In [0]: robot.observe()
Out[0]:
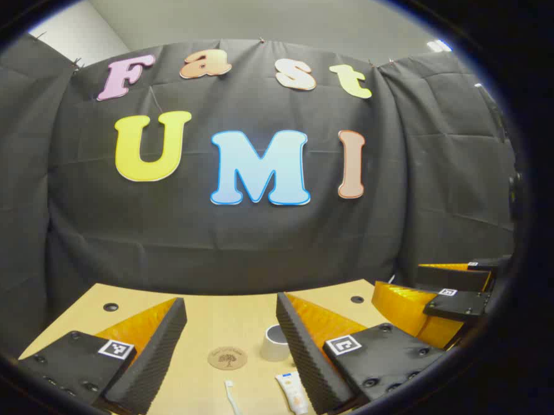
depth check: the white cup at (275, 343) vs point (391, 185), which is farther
point (391, 185)
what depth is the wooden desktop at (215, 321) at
approx. 21.2 inches
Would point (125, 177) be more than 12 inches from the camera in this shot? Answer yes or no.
yes
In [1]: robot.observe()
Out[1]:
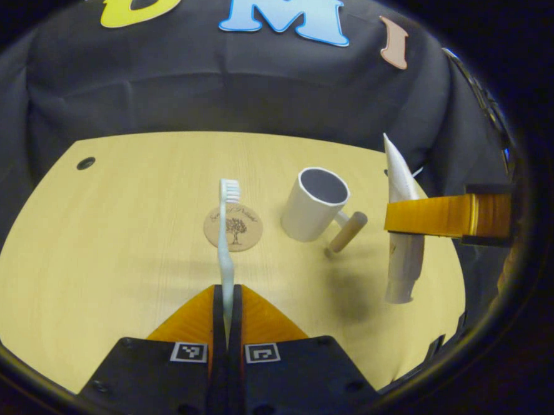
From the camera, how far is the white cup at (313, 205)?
approx. 11.2 inches
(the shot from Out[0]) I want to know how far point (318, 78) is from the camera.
approx. 41.6 inches
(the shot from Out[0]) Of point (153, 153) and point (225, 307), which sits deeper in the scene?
point (153, 153)
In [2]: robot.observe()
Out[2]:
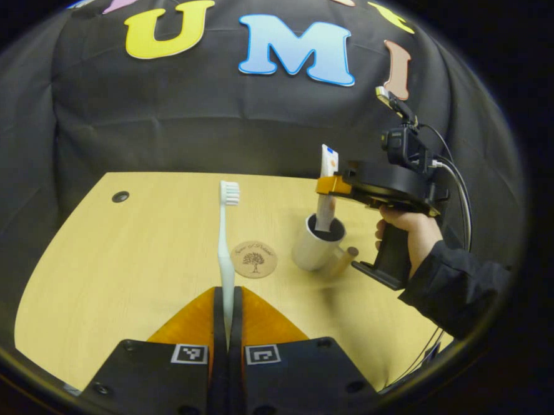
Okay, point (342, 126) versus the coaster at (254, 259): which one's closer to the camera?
the coaster at (254, 259)
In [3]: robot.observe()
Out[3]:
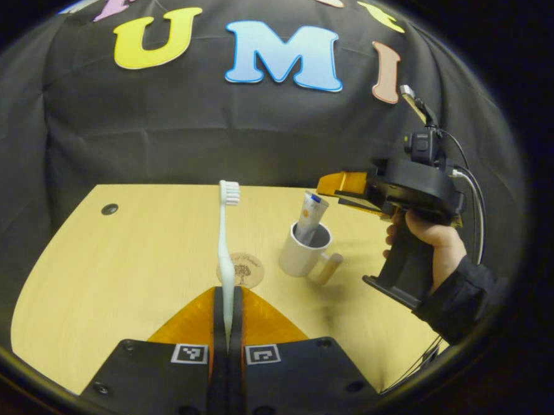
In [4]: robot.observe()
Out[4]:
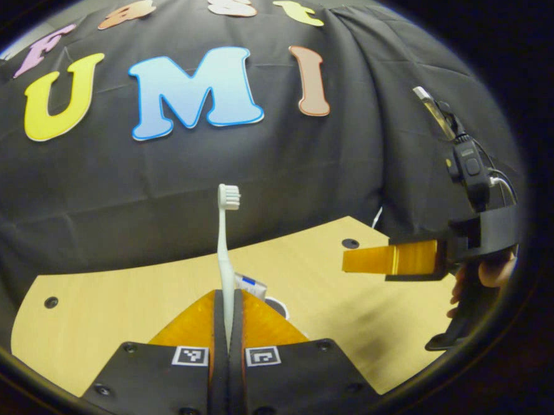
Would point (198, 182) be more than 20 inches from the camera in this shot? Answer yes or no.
yes
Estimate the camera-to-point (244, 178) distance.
approx. 27.2 inches
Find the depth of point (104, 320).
approx. 10.3 inches
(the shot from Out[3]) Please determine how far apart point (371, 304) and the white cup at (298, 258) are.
approx. 9.4 inches
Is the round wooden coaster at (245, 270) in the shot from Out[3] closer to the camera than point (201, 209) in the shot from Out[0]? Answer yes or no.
yes
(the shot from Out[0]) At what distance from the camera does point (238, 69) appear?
approx. 37.6 inches
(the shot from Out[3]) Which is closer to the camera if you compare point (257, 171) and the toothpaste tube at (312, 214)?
the toothpaste tube at (312, 214)
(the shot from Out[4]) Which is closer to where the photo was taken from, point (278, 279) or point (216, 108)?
point (278, 279)
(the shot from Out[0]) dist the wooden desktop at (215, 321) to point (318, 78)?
approx. 62.3 inches
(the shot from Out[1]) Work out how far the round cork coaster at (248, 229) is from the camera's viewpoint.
approx. 13.2 inches
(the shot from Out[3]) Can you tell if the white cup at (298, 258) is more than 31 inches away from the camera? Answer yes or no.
no
